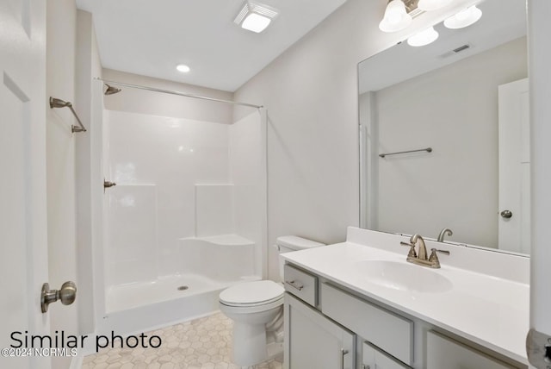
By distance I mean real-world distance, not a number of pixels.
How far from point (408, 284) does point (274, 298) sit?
0.88 m

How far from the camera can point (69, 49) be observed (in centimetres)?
158

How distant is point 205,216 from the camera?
3.17 m

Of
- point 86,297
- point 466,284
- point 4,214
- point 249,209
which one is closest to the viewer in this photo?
point 4,214

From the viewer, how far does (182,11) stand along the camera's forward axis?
179cm

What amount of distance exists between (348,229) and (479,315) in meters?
0.91

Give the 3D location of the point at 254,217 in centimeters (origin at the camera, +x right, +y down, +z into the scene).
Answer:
(-23, 36, 282)

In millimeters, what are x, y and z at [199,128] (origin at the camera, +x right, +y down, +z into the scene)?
(-935, -692, 3189)

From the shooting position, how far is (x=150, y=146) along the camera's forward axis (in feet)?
9.57

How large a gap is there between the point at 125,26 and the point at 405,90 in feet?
6.66

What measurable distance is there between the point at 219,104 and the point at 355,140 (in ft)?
7.27

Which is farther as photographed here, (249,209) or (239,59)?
(249,209)

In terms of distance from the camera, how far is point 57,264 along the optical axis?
129 centimetres

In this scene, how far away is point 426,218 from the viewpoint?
50.5 inches

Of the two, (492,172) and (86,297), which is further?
(86,297)

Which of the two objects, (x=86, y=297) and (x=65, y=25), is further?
(x=86, y=297)

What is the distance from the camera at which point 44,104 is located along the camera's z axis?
2.32 ft

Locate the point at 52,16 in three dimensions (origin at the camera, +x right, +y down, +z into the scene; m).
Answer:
(-1.07, -0.81, 1.25)

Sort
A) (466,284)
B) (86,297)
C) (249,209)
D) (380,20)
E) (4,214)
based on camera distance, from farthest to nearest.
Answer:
(249,209)
(86,297)
(380,20)
(466,284)
(4,214)

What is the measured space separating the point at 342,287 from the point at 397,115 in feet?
3.19

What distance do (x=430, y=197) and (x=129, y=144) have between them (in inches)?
112

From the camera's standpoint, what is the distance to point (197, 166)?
3.20 meters

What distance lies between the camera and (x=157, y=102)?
2967 millimetres
